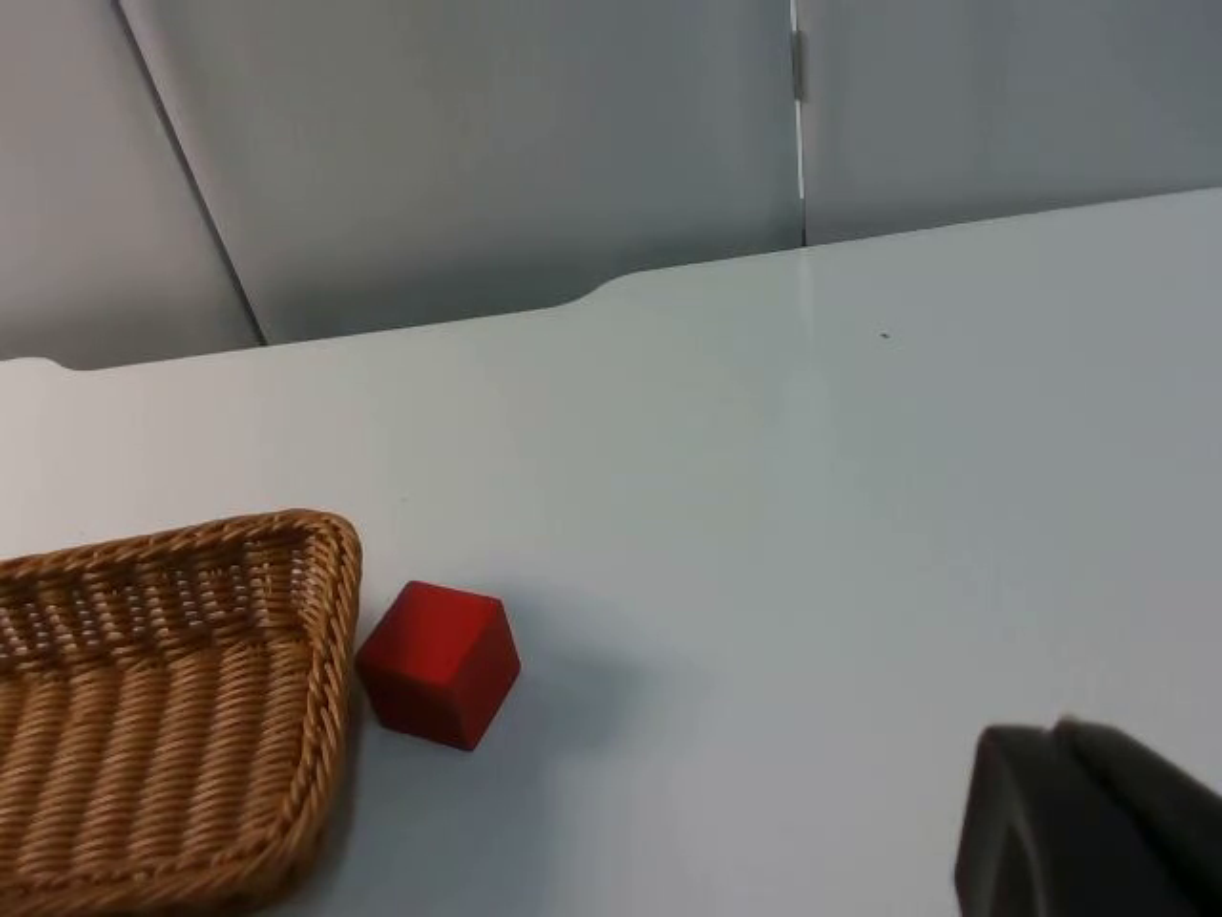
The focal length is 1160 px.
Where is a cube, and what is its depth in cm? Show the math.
Pixel: (442, 661)
Edges: (365, 641), (512, 684)
Apparent size = sqrt((512 - 365)^2 + (684 - 641)^2) = 153 px
Physical size ≈ 7.0 cm
Depth = focal length * physical size / apparent size = 1160 * 7.0 / 153 = 53.1 cm
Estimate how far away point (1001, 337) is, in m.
0.687
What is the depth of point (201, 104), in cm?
75.4
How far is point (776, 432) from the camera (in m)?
0.650
